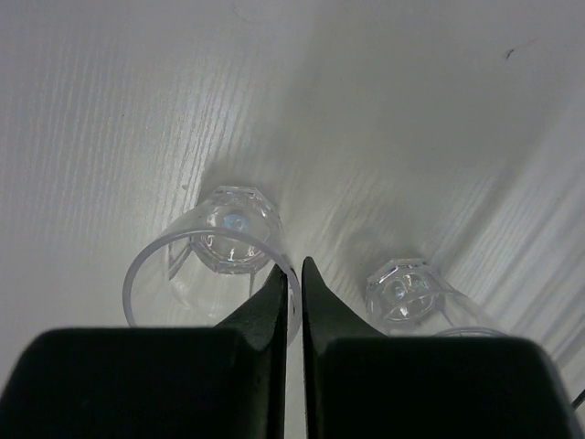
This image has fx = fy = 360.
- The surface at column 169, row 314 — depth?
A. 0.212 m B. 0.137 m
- A
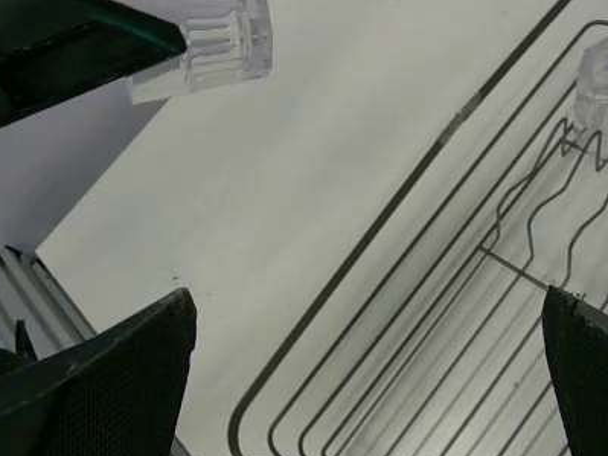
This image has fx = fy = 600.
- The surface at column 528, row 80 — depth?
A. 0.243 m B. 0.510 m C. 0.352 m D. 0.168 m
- B
